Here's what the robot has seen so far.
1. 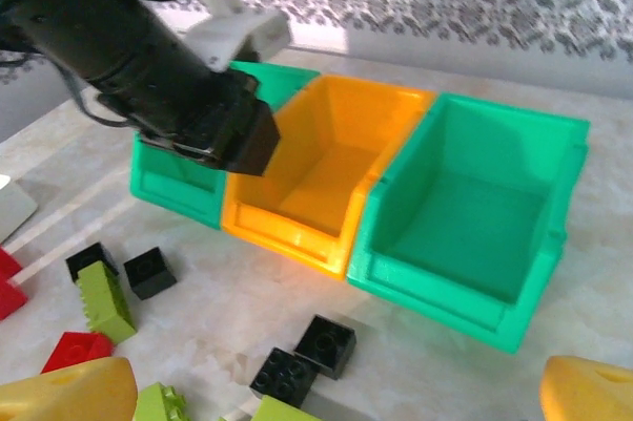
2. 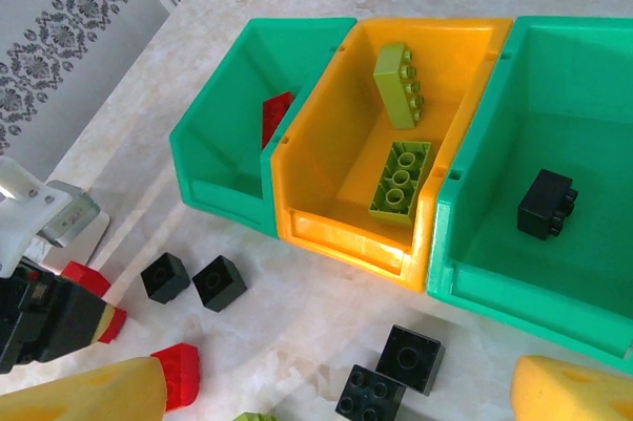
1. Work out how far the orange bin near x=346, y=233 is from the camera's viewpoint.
28 cm, roughly.
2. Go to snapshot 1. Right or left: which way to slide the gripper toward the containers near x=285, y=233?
It's left for the containers near x=285, y=233.
